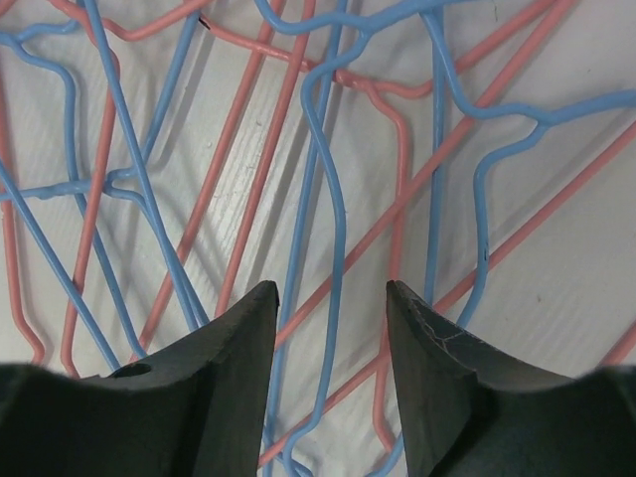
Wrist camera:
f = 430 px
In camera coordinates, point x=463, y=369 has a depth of 2.8 inches.
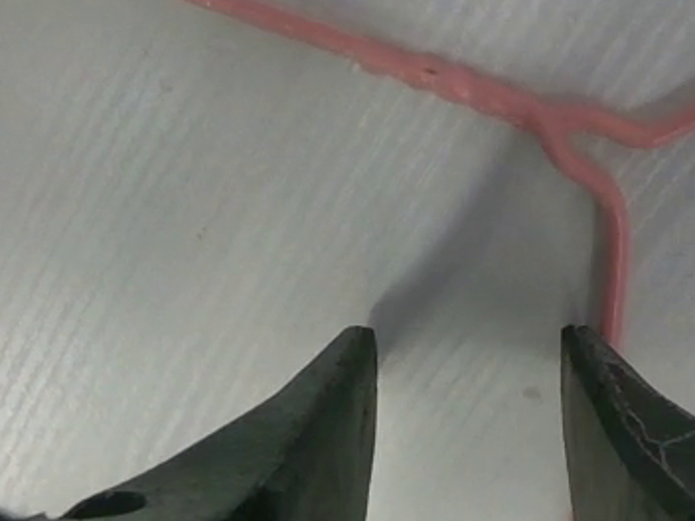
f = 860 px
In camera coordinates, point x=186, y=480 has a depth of 3.3 inches.
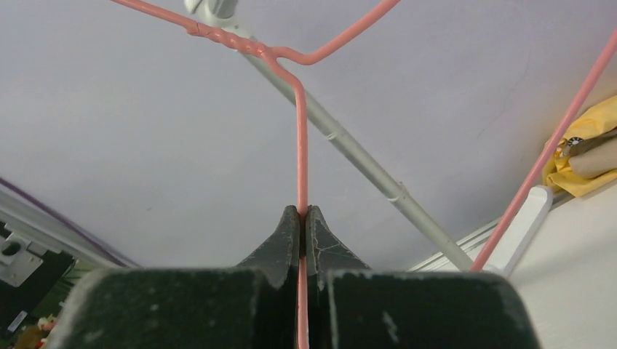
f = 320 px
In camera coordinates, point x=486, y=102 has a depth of 19.2 inches.
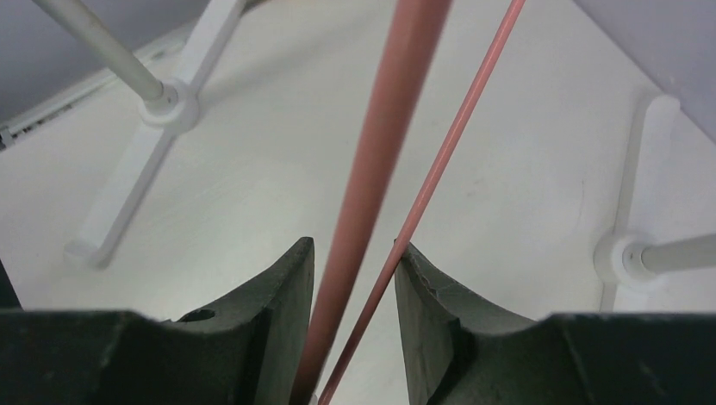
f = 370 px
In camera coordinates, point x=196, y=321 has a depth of 2.7 inches.
